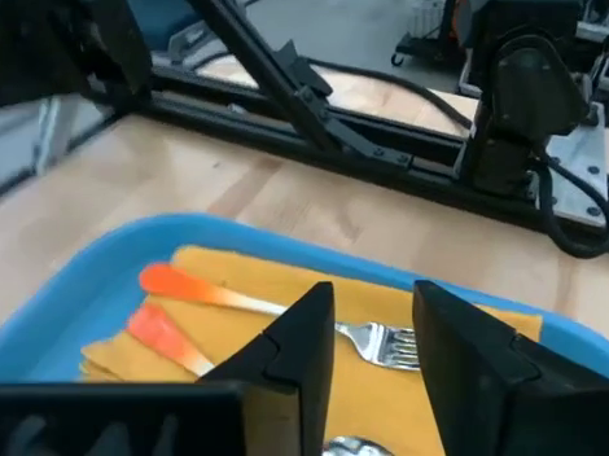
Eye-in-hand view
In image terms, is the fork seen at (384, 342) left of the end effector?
No.
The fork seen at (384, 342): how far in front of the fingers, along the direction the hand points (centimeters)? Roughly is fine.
Approximately 10 cm.
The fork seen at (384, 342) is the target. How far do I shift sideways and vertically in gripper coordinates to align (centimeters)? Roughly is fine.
2 cm to the right, then 9 cm down.
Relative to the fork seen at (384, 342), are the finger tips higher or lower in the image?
Higher.
